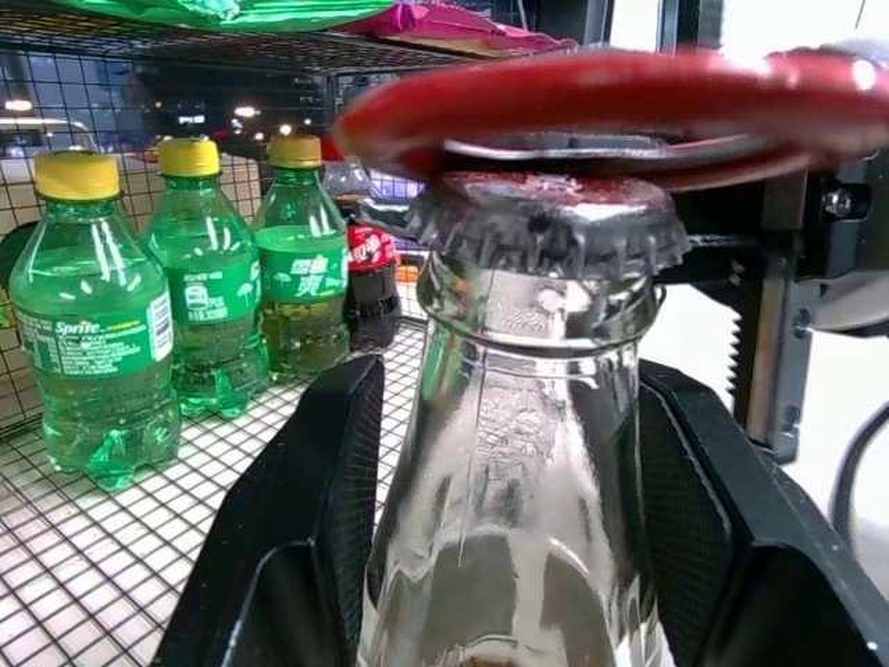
the bottle near (x=90, y=295) maximum length: 16.4 cm
